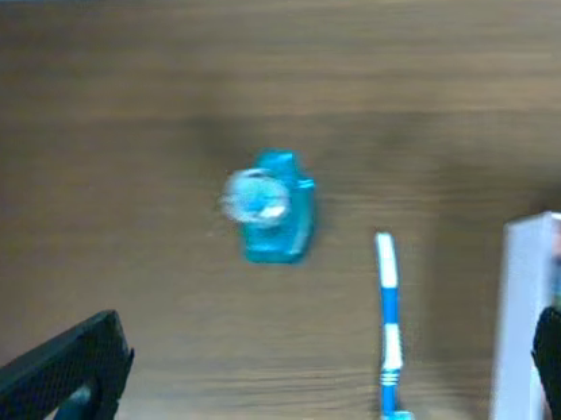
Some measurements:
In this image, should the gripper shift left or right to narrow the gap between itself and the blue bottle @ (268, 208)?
left

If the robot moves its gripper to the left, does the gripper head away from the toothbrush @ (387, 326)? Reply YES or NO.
YES

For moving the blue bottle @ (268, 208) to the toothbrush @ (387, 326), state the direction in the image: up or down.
down

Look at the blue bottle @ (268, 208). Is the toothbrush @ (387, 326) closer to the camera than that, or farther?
farther

